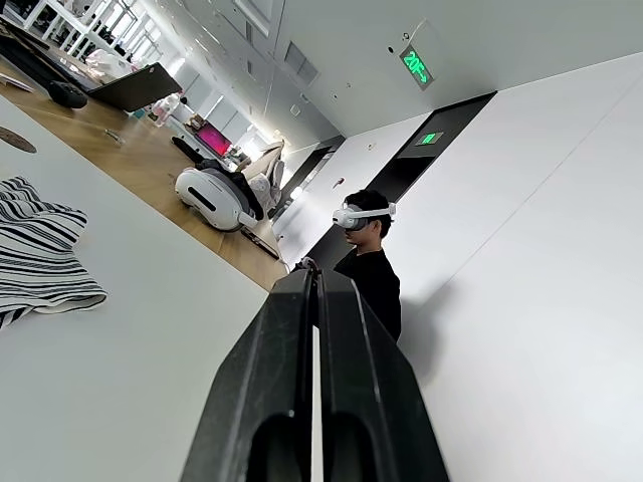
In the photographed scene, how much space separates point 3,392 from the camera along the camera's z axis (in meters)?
0.158

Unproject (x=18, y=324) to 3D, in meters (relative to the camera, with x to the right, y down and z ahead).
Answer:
(-0.197, 0.042, 0.197)

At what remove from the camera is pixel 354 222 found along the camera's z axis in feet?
3.878

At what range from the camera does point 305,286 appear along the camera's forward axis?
81 mm

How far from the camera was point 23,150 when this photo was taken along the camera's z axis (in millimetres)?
359

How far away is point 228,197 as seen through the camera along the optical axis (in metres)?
0.744

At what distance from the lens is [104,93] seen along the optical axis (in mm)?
910

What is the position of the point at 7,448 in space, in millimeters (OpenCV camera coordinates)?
(-147, 89, 138)

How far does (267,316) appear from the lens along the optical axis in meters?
0.069

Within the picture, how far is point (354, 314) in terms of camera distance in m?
0.068

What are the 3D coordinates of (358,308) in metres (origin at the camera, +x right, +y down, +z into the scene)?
(0.009, 0.011, 0.070)

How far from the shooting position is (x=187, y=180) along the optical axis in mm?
694
